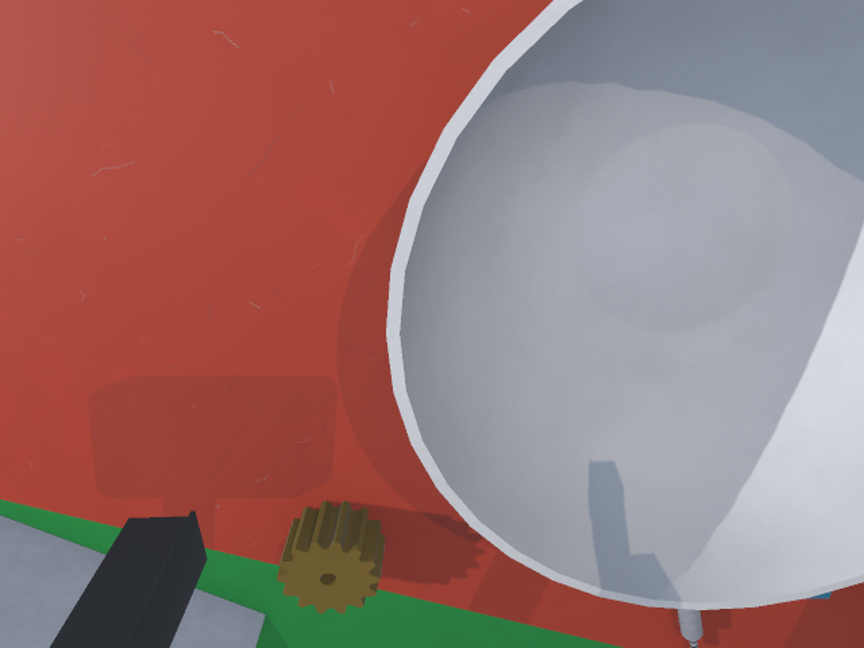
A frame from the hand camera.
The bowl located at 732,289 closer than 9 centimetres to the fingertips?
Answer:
No
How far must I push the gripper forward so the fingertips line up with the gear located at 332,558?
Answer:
Approx. 11.2 centimetres.
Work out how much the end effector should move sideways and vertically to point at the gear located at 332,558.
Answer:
Correction is 6.4 centimetres left and 12.2 centimetres down.
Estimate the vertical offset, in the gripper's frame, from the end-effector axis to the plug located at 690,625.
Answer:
Looks like 18.2 centimetres down.
